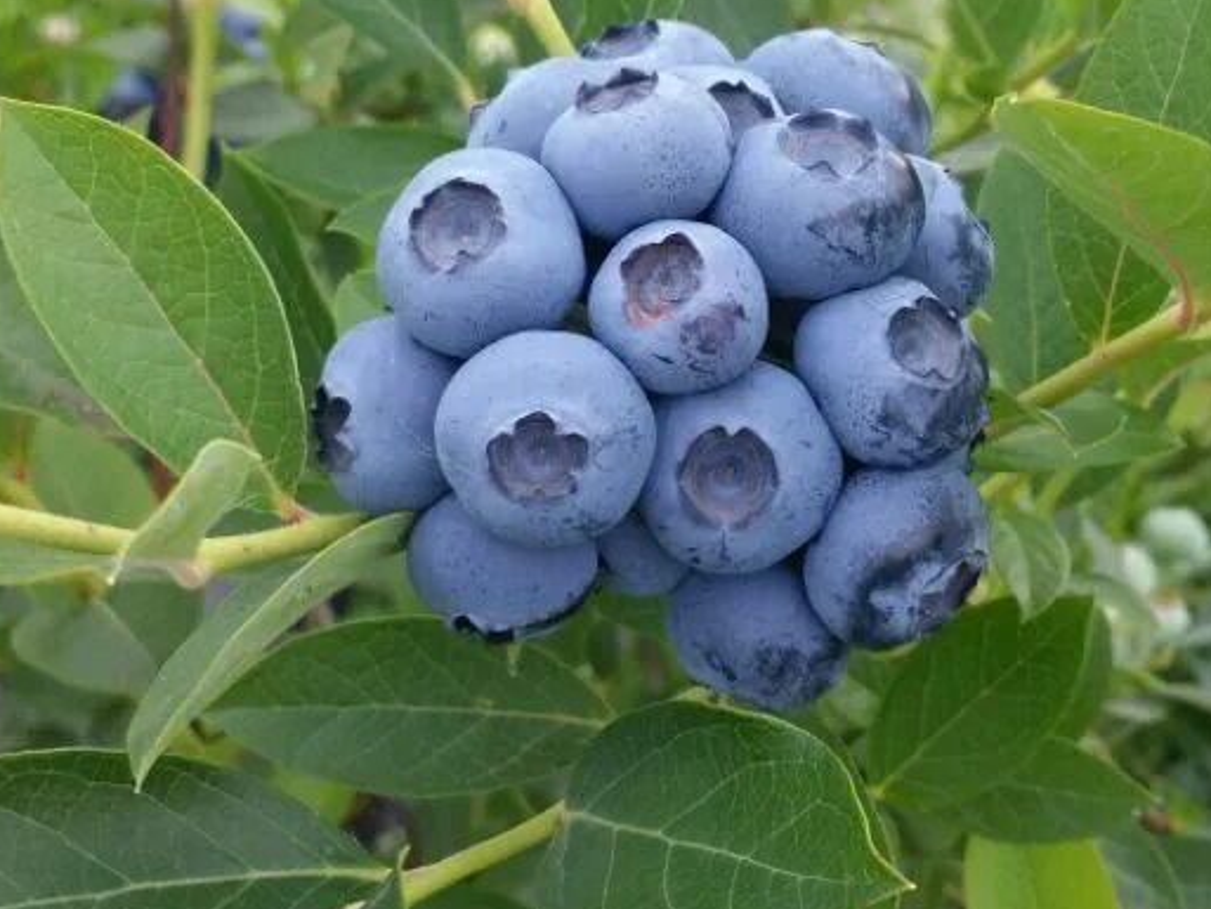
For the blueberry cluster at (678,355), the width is 2 in.
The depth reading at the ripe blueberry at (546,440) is 10 in.
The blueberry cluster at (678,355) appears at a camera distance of 11 in.
